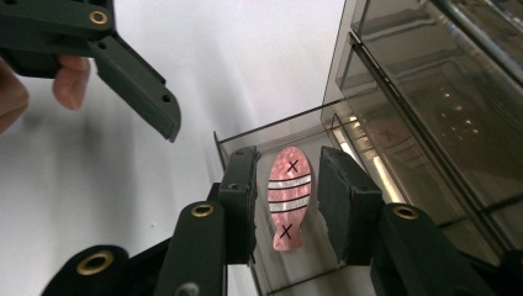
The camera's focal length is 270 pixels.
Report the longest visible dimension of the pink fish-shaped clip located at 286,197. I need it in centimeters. 5.5 cm
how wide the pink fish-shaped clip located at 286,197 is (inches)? 0.8 in
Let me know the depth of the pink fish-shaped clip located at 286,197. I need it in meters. 0.136 m
